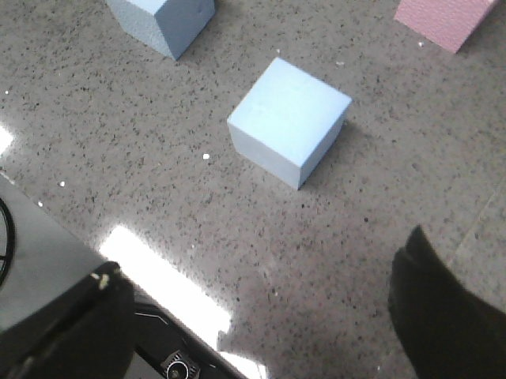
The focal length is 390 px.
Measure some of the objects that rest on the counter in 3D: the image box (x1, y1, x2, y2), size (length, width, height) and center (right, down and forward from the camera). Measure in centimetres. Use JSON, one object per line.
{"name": "light blue cube", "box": [228, 58, 352, 190], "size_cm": [6.2, 6.0, 6.0], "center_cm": [2.6, -4.2, 28.0]}

